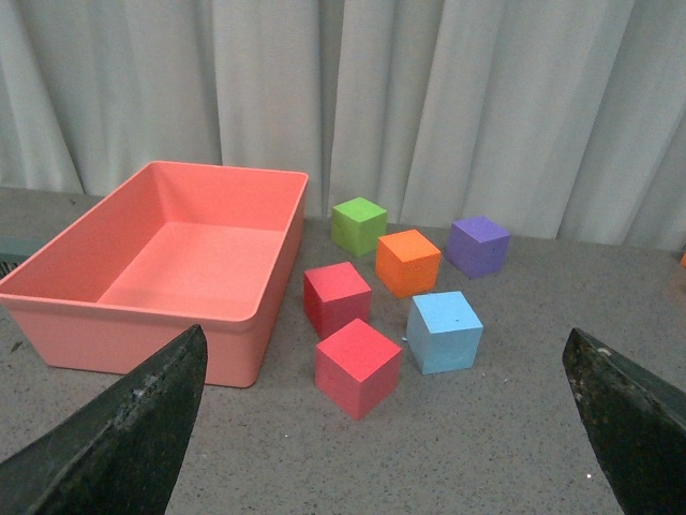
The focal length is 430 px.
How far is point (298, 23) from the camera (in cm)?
57.8
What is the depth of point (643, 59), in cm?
57.1
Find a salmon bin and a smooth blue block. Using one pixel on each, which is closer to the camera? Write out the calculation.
Salmon bin: pixel (191, 244), depth ~ 64.1 cm
Smooth blue block: pixel (444, 326), depth ~ 43.3 cm
Compare the depths: 43.3 < 64.1
Answer: smooth blue block
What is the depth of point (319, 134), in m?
0.671
